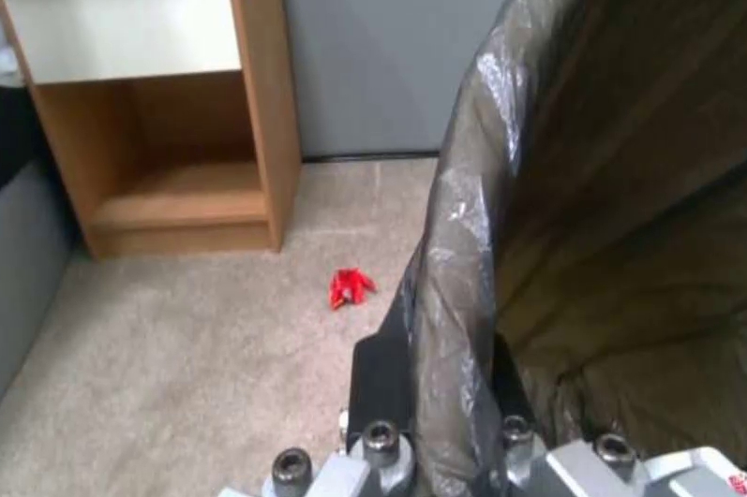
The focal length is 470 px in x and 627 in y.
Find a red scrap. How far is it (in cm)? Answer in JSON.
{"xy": [348, 287], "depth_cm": 85.4}
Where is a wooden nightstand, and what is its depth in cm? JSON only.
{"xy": [149, 108], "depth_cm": 115.1}
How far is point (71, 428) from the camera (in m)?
0.692
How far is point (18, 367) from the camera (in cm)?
76.8
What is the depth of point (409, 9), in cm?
105.8
